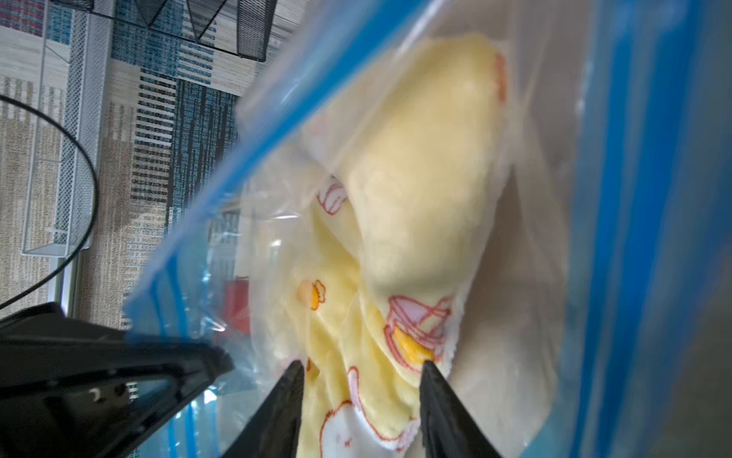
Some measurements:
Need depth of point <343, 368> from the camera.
Somewhere near 146 mm.
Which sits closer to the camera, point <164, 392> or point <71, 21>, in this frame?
It looks like point <164, 392> is nearer.
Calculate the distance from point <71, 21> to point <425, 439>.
The distance is about 761 mm.
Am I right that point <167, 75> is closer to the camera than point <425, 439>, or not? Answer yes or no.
no
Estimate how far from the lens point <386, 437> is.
I'd say 128 mm.
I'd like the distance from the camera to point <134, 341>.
106 mm from the camera.
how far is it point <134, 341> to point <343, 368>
~98 mm
